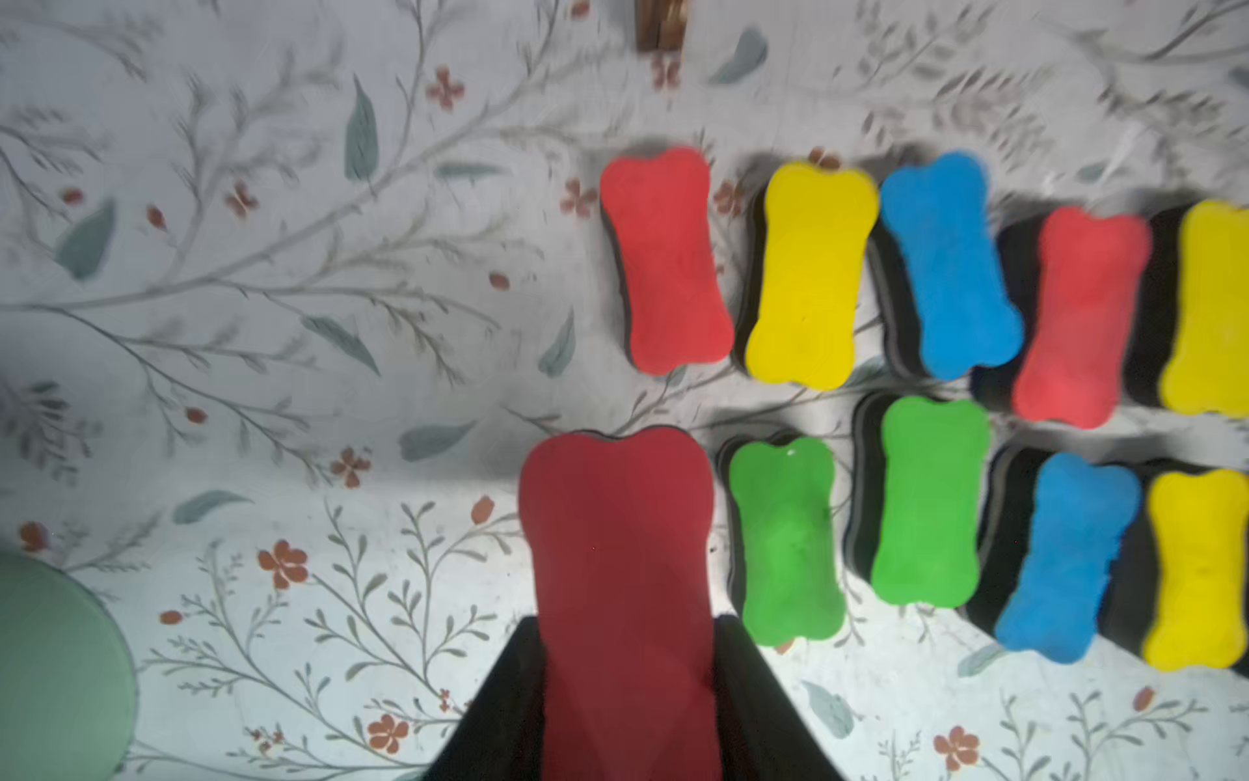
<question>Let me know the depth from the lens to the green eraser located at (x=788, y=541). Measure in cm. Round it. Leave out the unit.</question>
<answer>16</answer>
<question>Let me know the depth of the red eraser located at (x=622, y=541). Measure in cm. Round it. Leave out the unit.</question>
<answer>8</answer>
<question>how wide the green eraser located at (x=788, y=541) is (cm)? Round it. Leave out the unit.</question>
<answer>3</answer>
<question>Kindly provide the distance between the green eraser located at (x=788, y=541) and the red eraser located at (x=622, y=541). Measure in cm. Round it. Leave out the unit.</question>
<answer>10</answer>
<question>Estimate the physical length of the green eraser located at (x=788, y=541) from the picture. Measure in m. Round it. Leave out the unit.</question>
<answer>0.07</answer>
